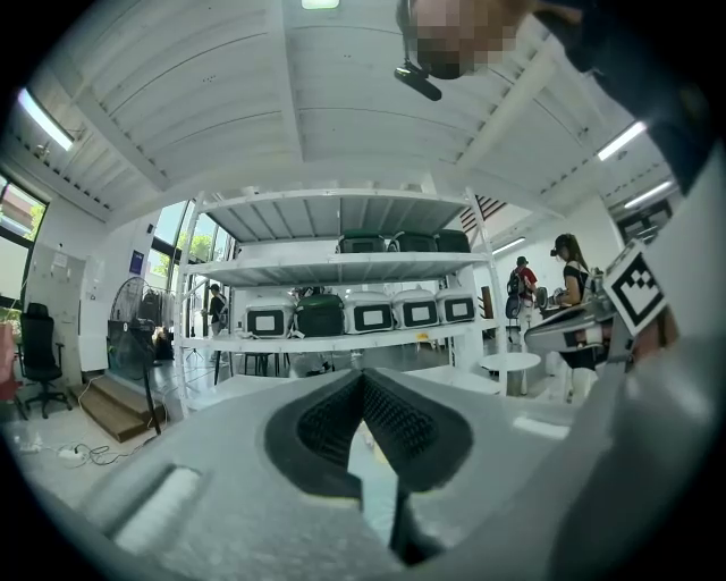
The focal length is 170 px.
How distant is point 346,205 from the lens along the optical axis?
3.589 feet

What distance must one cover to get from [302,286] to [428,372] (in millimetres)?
1268

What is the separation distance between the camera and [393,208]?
115.5 centimetres

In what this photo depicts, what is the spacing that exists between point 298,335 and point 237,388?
0.69m

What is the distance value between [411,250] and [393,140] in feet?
4.72

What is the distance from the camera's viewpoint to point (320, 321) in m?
0.96

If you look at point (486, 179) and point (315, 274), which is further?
point (486, 179)

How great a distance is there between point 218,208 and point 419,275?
1.56m

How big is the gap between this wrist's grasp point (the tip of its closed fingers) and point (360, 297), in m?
0.90

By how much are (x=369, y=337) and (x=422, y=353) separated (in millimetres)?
2983

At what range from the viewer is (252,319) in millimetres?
897

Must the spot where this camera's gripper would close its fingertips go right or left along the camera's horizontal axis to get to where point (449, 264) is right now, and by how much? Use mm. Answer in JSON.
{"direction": "right", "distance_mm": 571}

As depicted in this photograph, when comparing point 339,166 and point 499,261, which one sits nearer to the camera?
point 339,166

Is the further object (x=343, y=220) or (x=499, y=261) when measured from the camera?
(x=499, y=261)

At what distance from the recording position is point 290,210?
1062mm

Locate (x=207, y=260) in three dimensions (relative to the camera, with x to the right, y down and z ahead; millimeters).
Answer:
(-5256, -868, 4619)

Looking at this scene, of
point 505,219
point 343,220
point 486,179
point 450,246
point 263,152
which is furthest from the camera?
point 505,219

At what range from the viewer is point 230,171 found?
1.43 meters

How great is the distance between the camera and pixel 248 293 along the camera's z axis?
4.456 feet

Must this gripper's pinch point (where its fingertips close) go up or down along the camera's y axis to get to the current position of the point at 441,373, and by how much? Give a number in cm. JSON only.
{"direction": "down", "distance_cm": 65.1}

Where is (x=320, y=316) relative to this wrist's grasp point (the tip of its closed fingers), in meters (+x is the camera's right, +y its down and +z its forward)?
(-0.245, 0.122, 0.856)

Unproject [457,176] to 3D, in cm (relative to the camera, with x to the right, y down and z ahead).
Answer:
(125.5, -142.8, 182.6)

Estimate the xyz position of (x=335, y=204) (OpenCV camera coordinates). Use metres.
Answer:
(-0.172, -0.537, 1.060)

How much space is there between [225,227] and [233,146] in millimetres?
1068

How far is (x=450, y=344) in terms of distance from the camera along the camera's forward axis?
4.647 ft

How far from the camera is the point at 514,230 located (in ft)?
11.23

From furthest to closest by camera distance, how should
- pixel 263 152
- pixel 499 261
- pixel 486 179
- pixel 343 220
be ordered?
pixel 499 261 > pixel 486 179 > pixel 263 152 > pixel 343 220
